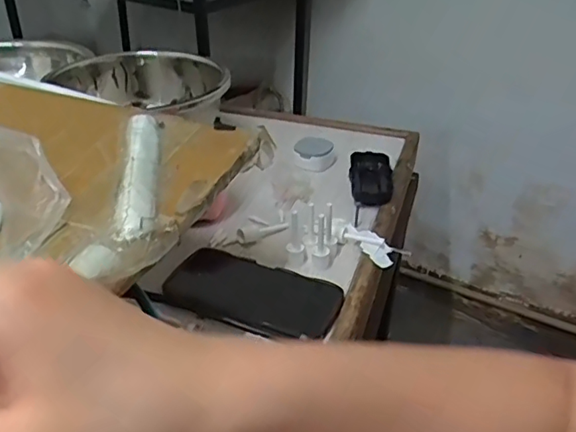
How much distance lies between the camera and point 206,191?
40.8cm

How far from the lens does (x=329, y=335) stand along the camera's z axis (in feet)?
1.584

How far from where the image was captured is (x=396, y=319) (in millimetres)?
1748

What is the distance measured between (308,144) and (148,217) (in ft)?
1.470

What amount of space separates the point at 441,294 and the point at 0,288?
5.223 feet

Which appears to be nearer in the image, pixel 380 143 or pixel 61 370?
pixel 61 370

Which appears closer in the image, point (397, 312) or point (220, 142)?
point (220, 142)

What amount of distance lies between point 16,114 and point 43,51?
1.607ft

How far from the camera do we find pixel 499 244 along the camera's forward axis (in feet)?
4.836

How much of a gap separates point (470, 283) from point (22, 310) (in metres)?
1.525

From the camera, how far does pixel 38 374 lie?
0.551 feet

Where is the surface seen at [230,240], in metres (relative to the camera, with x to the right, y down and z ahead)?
(-0.065, 0.028, 0.612)

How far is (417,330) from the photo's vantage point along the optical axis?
174.6cm

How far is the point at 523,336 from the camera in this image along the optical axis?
1506mm

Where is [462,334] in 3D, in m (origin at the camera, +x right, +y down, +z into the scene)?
(0.526, 0.355, 1.604)

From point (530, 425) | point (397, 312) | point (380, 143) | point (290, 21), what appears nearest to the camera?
point (530, 425)

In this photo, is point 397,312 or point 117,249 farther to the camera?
point 397,312

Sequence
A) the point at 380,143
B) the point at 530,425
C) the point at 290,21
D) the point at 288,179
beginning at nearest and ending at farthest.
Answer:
the point at 530,425
the point at 288,179
the point at 380,143
the point at 290,21

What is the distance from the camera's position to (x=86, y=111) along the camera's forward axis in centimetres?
52.4

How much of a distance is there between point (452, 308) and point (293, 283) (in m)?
1.196

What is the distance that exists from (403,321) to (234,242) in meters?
1.266

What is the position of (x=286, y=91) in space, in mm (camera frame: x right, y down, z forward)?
(-4, -378, 1626)

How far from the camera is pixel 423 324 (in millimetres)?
1729
